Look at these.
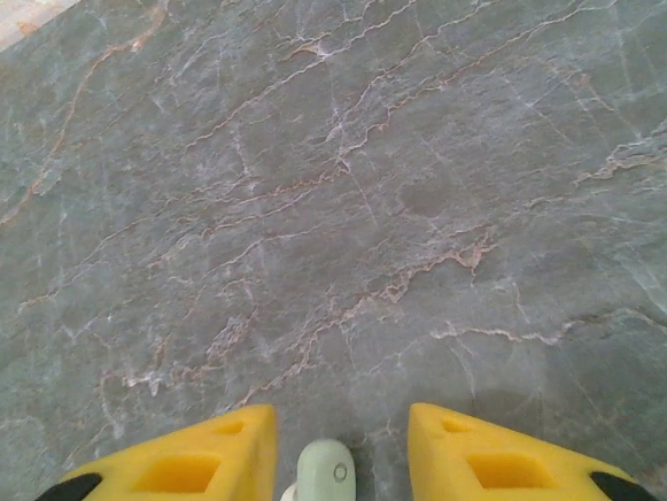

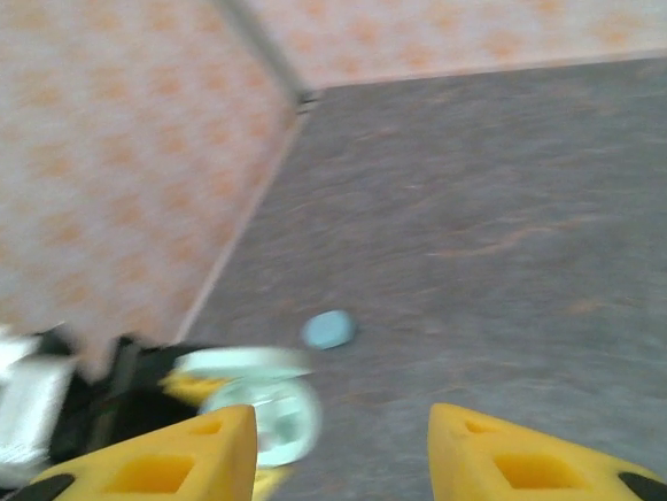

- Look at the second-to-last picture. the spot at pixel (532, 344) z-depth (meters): 0.108
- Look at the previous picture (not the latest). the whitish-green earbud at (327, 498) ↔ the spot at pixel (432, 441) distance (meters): 0.058
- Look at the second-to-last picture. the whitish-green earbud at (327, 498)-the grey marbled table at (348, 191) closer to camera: whitish-green earbud
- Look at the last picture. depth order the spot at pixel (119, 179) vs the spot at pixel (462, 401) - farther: spot at pixel (119, 179)
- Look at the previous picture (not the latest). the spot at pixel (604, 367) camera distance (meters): 0.100
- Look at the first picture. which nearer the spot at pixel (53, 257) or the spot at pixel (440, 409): spot at pixel (440, 409)
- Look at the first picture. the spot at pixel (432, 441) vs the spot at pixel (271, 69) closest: spot at pixel (432, 441)
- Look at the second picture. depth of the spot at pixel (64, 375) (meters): 0.185
